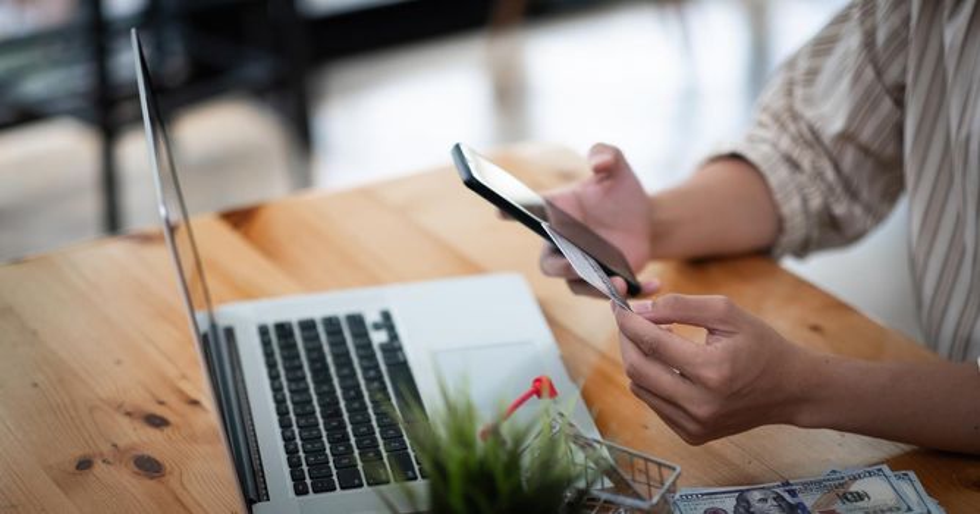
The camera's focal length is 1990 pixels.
Query: Less than 200cm between the lens and the smartphone @ x=537, y=212?
1. Yes
2. No
Result: 1
Query: The white credit card @ x=587, y=268 is how far from the camera?
1. 127cm
2. 17cm
3. 65cm
4. 33cm
Result: 1
Query: Give the 3D distance separating the red cart part @ x=534, y=391 and the white credit card @ x=587, y=268.
1. 5cm
2. 9cm
3. 2cm
4. 1cm
Result: 2
Query: please estimate depth for the laptop screen @ x=194, y=285
1. 203cm
2. 132cm
Result: 2
Query: Distance of the spot at pixel x=800, y=403 from the lens?
1. 126cm
2. 34cm
3. 66cm
Result: 1
Query: What depth would a depth sensor at the camera report for the red cart part @ x=534, y=391?
1. 128cm
2. 81cm
Result: 1
Query: The spot at pixel x=778, y=223 nearer to the lens than the spot at pixel x=935, y=431?
1. Yes
2. No
Result: 2
Query: Between the laptop screen @ x=194, y=285 and the smartphone @ x=537, y=212, what's the distance?
1. 15cm
2. 23cm
Result: 2
